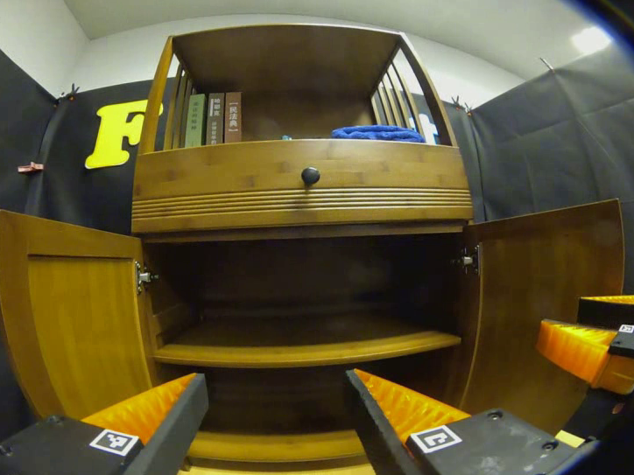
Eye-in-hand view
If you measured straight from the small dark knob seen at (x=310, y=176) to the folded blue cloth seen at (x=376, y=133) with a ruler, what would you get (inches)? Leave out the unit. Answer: 8.7
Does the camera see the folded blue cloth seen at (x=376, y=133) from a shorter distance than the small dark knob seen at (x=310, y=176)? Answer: no
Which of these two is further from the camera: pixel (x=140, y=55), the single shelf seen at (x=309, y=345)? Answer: pixel (x=140, y=55)
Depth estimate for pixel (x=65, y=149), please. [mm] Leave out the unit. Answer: 683
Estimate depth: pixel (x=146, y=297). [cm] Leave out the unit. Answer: 37.2
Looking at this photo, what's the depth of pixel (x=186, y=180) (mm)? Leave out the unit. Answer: 381
